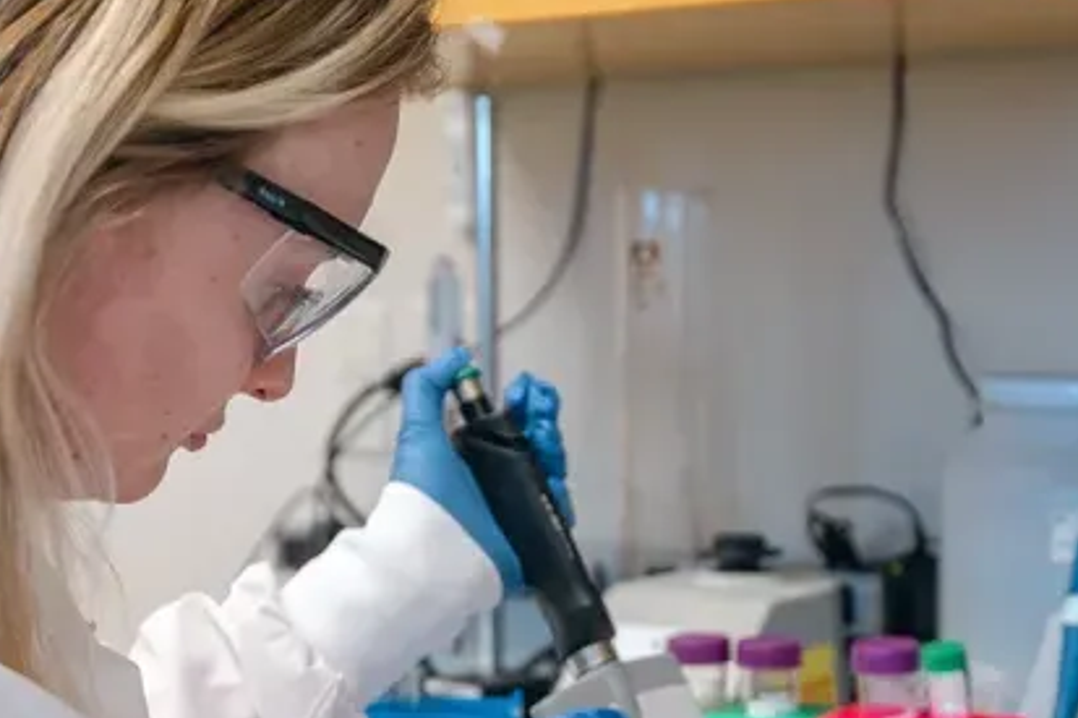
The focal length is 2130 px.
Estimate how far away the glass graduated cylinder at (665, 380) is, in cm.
180.8
